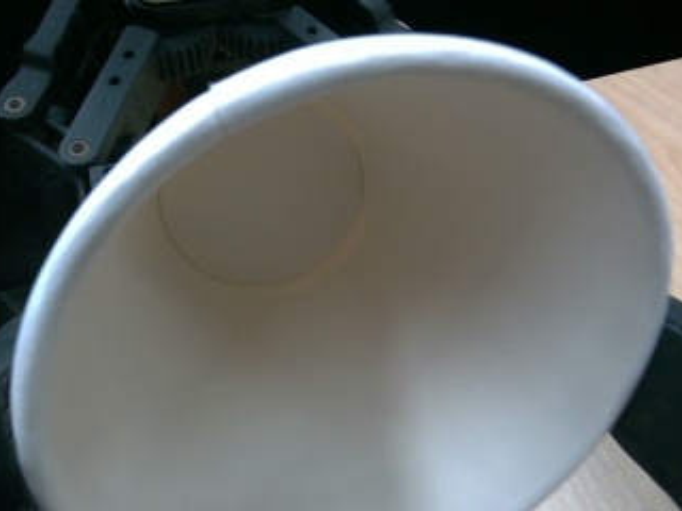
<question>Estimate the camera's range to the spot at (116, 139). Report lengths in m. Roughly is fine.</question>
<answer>Roughly 0.12m</answer>
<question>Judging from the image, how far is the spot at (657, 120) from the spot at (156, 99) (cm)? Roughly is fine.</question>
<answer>Roughly 40cm</answer>
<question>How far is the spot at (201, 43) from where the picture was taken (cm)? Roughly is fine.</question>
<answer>Roughly 14cm</answer>
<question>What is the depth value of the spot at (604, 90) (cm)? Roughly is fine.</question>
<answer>Roughly 44cm</answer>
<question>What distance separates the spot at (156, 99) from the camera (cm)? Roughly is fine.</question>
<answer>Roughly 13cm</answer>
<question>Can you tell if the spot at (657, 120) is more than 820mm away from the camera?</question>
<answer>No</answer>
